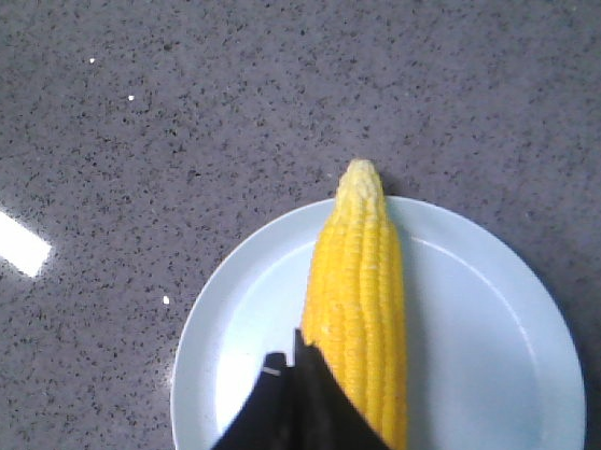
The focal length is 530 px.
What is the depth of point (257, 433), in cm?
8.1
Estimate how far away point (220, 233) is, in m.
0.30
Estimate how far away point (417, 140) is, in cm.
28.5
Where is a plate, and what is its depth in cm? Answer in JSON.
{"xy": [497, 388], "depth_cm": 24.1}
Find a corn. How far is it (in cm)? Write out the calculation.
Pixel: (352, 318)
Endpoints: (303, 309), (404, 308)
Span in the image = √((404 - 303)² + (309 - 308)²) = 101 px
Real span ≈ 4.4 cm
Depth = focal length · real span / span in the image = 530 · 4.4 / 101 = 23.1 cm
